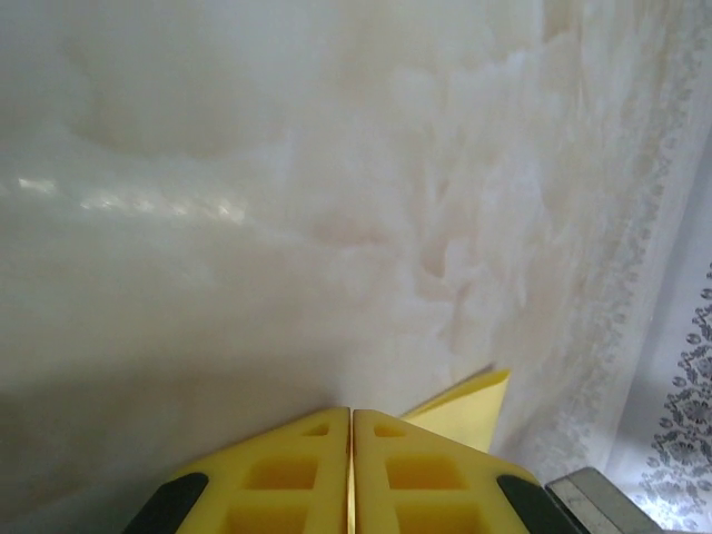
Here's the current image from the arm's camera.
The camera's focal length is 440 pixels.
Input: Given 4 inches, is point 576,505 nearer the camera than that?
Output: no
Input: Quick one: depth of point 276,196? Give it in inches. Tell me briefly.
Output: Point 276,196 appears at a camera distance of 2.7 inches.
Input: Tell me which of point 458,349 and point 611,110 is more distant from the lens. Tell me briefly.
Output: From the camera's viewpoint, the farther of point 458,349 and point 611,110 is point 611,110.
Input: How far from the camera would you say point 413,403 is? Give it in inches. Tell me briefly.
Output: The camera sees point 413,403 at a depth of 4.7 inches.
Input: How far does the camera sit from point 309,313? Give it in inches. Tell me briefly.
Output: Seen from the camera, point 309,313 lies at a depth of 3.2 inches.
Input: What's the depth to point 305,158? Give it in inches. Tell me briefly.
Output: From the lens, point 305,158 is about 2.8 inches away.
